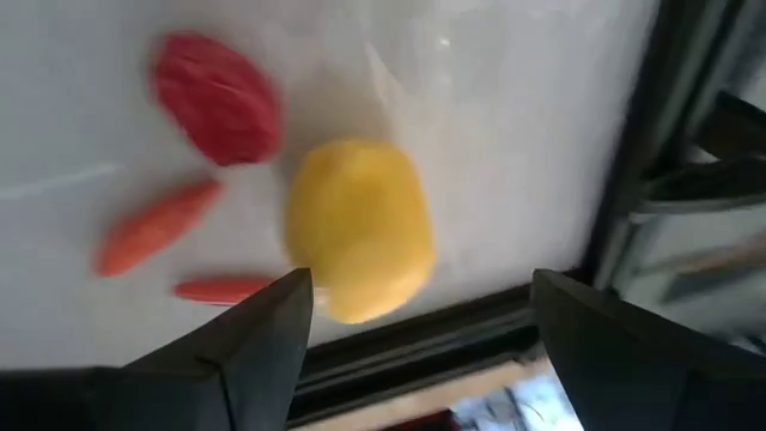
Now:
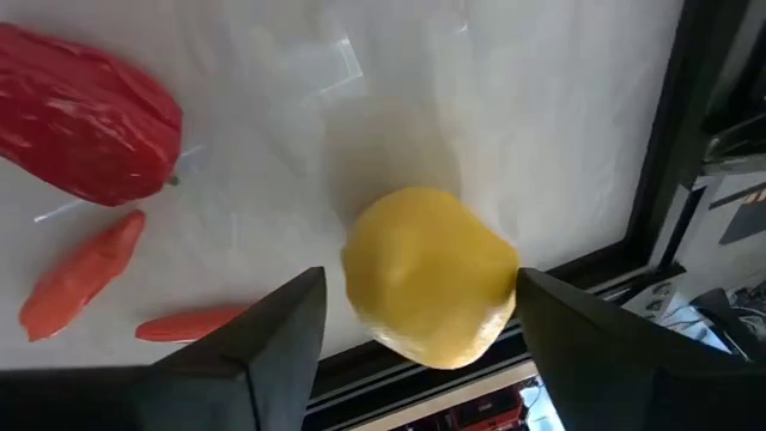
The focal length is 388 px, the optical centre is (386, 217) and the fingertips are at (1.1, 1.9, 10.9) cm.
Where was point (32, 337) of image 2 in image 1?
[100, 275]
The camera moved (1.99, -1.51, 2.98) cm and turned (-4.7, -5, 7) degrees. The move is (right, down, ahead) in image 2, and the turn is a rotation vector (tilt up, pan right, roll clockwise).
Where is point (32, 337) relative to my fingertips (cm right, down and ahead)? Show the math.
Match in image 1: (100, 275)
Lens distortion: small
Without the rotation = (100, 275) rotated by (4.7, 5, -7) degrees = (159, 271)
Shift in x = 159 - 32 = 127 px
Pixels from centre = 159 - 386 = -227 px
Depth = (focal length × move right - pixels from centre × move ahead) / shift = (388 × 1.99 - (-227) × 2.98) / 127 = (772.12 - (-676.46)) / 127 = 1448.58 / 127 = 11.4 cm
Right of the camera = (x - centre x) × depth / focal length = (32 - 386) × 11.4 / 388 = -10.4 cm
Down from the camera = (y - centre y) × depth / focal length = (337 - 217) × 11.4 / 388 = 3.5 cm
Offset = (right, down, depth) - fingertips = (-10.4, 3.5, 11.4) - (1.1, 1.9, 10.9) = (-11.5, 1.6, 0.5) cm
Between the fingers? no
